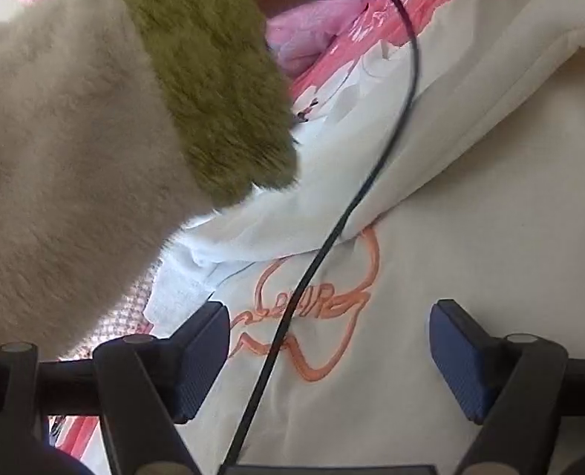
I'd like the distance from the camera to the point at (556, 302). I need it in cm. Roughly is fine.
14

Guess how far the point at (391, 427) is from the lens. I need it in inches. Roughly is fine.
6

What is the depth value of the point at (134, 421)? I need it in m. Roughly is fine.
0.07

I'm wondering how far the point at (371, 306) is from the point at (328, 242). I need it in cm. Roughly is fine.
7

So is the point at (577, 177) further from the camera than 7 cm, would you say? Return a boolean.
true

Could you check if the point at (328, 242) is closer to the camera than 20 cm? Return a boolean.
false

